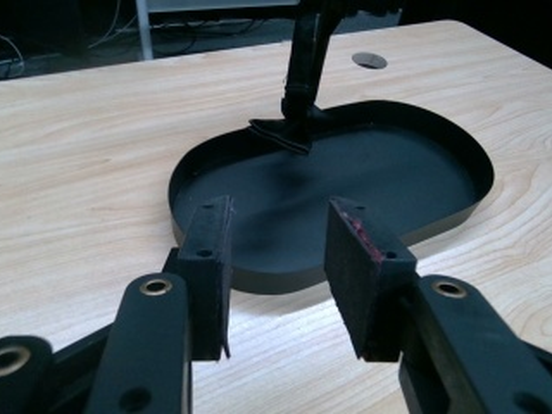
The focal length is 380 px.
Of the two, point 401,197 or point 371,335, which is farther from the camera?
point 401,197

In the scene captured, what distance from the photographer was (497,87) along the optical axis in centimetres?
52.3

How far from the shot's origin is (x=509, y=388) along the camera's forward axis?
5.0cm

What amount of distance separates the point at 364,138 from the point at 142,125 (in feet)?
0.766

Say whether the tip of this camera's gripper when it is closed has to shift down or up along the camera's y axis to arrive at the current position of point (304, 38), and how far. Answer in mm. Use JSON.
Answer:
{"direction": "up", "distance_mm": 119}

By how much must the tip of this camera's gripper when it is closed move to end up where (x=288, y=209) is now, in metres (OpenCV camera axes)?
(0.011, -0.005, 0.208)

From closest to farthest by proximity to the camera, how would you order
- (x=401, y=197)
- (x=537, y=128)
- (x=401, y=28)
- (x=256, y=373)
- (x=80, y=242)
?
1. (x=256, y=373)
2. (x=80, y=242)
3. (x=401, y=197)
4. (x=537, y=128)
5. (x=401, y=28)

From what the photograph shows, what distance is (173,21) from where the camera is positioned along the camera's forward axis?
194.7 cm

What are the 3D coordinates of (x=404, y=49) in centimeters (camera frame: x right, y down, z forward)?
(19.0, -23.5, 57.4)

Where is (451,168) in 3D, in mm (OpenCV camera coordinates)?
(174, -39, 390)

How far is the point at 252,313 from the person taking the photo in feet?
0.843

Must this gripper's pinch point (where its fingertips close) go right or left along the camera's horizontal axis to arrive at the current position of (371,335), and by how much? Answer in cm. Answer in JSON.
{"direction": "right", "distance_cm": 2.0}

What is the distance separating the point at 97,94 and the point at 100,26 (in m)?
1.620

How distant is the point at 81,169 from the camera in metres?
0.325

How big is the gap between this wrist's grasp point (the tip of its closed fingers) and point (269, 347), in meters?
0.154

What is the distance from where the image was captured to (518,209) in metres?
0.362

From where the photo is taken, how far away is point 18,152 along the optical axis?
0.329 m

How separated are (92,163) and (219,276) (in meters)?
0.309

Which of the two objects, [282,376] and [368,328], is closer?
[368,328]

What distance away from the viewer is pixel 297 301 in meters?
0.268

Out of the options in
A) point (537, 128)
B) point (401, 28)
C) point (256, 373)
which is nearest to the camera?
point (256, 373)

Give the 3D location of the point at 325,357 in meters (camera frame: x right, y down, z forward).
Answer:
(0.031, 0.097, 0.244)

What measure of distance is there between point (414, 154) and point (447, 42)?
32.1 cm

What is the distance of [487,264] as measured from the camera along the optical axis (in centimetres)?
31.4

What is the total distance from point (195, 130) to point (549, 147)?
1.275ft

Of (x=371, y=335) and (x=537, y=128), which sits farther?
(x=537, y=128)

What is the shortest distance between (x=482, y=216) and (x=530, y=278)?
0.211 ft
